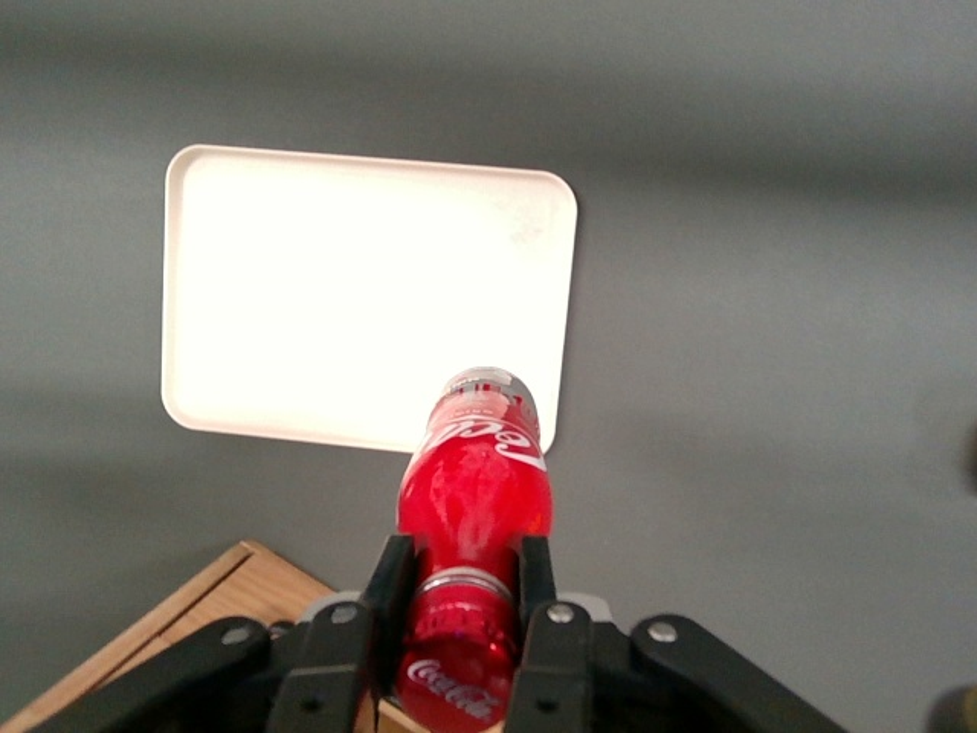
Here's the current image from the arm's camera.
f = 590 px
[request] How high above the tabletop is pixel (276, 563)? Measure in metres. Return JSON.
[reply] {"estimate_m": 0.015}
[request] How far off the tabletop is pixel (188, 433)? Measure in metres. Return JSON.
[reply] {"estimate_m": 0.000}
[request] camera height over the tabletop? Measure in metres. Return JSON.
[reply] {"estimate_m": 0.552}
